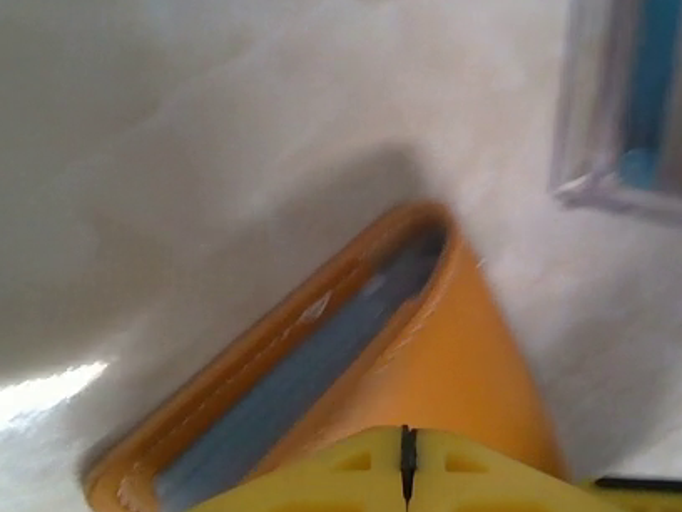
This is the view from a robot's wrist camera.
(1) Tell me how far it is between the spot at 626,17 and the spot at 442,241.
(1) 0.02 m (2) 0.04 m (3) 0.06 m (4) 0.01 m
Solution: 3
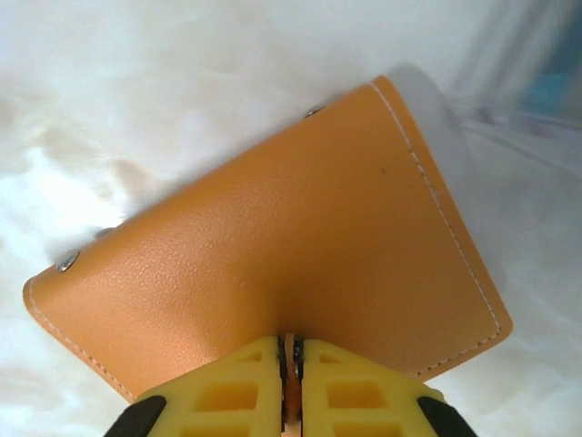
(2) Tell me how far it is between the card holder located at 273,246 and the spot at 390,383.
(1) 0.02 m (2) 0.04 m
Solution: 2
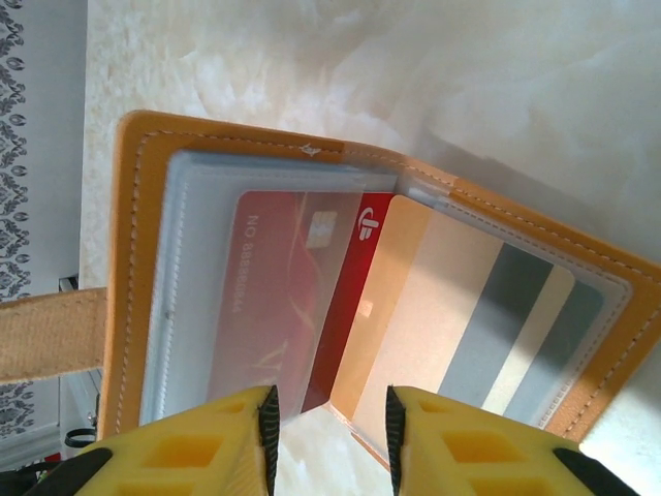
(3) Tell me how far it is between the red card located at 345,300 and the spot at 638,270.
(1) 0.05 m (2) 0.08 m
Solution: 2
